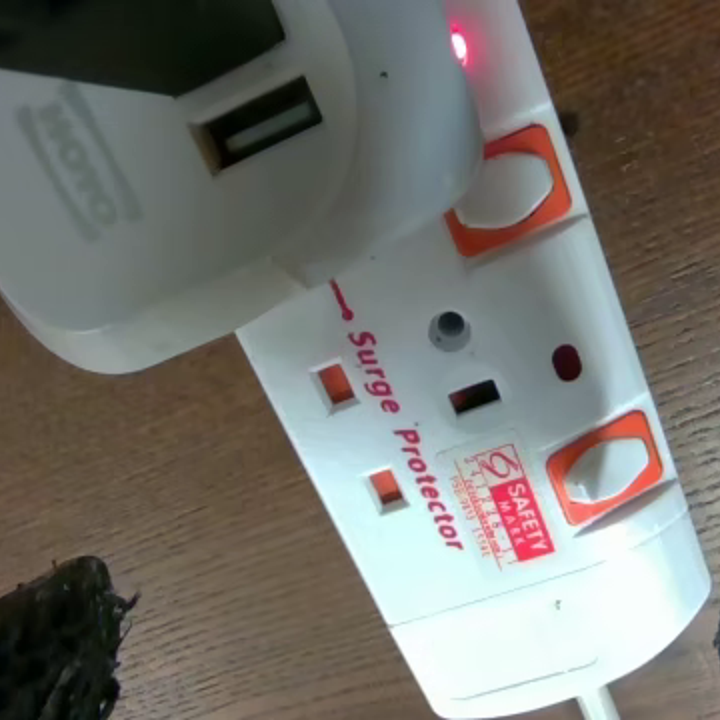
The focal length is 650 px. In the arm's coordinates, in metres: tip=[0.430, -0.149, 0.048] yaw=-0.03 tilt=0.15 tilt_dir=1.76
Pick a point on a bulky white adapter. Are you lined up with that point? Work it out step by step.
Bulky white adapter: at (285, 207)
Spot straight below the gripper: (433, 501)
Error right in the image ≈ -0.016 m
Error up in the image ≈ 0.056 m
Image right, in the arm's axes = (cos(yaw), sin(yaw)) = (cos(-0.03), sin(-0.03)) = (1.000, -0.030)
Image up, in the arm's axes = (-sin(yaw), cos(yaw)) = (0.030, 1.000)
Move = error right * image right + error up * image up = -0.016 * (1.000, -0.030) + 0.056 * (0.030, 1.000) = (-0.014, 0.056) m
Target = tip + move = (0.430, -0.149) + (-0.014, 0.056) = (0.416, -0.093) m
Distance to move = sqrt((-0.014)^2 + 0.056^2) = 0.058 m
Lined up (within 0.02 m)? 0.058 >= 0.02, so no
